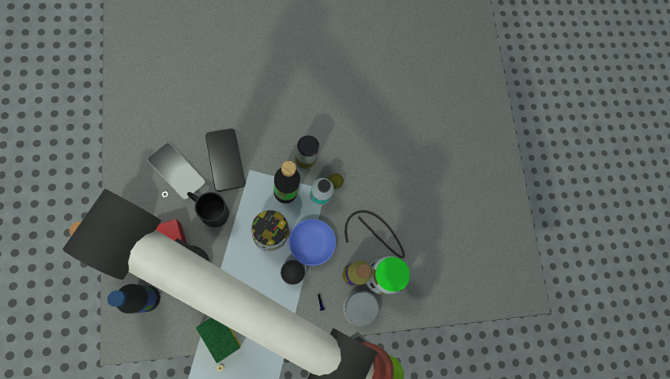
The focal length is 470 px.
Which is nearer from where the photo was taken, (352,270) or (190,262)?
(190,262)

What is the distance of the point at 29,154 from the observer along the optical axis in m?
1.799

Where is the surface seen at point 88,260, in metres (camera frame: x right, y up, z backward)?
(-0.243, -0.070, -0.461)

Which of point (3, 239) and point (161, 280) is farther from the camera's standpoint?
point (3, 239)

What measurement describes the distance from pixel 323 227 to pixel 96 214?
74.5 centimetres

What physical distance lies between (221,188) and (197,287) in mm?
691

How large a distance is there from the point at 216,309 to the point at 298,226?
0.651m

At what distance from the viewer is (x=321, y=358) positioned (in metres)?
0.571

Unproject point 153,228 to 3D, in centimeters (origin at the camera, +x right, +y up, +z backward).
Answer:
(-19.5, -4.2, -50.5)

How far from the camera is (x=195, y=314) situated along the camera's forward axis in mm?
1113

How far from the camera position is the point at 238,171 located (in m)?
1.196

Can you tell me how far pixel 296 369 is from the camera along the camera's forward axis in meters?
1.748

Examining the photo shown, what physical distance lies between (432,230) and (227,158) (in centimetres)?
56.7

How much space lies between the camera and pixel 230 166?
1196 millimetres

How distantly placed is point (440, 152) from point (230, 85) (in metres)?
0.598

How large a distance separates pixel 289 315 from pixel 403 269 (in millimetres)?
548

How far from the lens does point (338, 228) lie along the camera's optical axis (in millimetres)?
1205

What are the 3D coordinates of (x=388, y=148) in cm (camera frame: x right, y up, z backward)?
(14.5, 11.0, -127.3)

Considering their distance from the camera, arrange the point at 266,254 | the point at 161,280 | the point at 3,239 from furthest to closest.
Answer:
the point at 3,239 → the point at 266,254 → the point at 161,280

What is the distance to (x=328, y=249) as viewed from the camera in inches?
46.42

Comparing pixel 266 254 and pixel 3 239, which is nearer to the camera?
pixel 266 254

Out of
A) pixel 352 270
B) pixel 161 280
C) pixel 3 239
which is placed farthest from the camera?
pixel 3 239

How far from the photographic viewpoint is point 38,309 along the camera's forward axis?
1681mm
